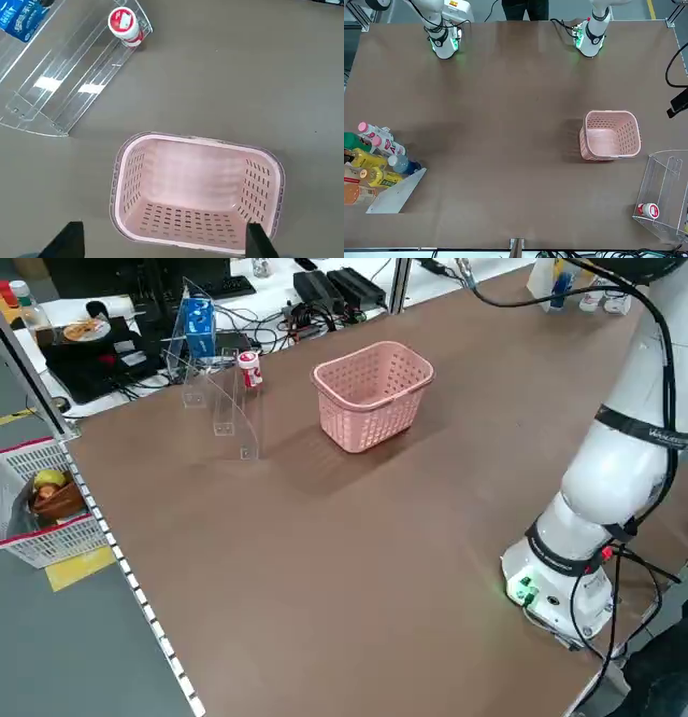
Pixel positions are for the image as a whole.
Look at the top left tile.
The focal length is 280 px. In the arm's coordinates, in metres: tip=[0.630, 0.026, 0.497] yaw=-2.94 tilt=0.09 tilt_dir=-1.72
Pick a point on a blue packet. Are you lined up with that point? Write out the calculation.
Blue packet: at (20, 2)
Going straight down, the gripper lands at: (174, 150)
Error right in the picture ≈ -0.212 m
Error up in the picture ≈ 0.230 m
Picture right, in the arm's axes = (cos(yaw), sin(yaw)) = (cos(-2.94), sin(-2.94)) = (-0.980, -0.200)
Picture up, in the arm's axes = (-sin(yaw), cos(yaw)) = (0.200, -0.980)
Move = error right × picture right + error up × picture up = -0.212 × (-0.980, -0.200) + 0.230 × (0.200, -0.980) = (0.254, -0.183) m
Goal = tip + move = (0.630, 0.026) + (0.254, -0.183) = (0.884, -0.157) m
Length of the move = √(0.254² + (-0.183)²) = 0.313 m
Lined up (within 0.02 m)? 0.313 ≥ 0.02, so no
